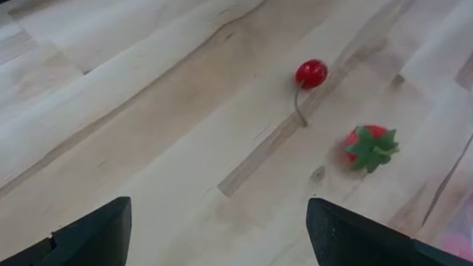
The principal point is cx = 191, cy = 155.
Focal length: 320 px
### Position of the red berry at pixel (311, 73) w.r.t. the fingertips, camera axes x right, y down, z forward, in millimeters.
(89, -87, 156)

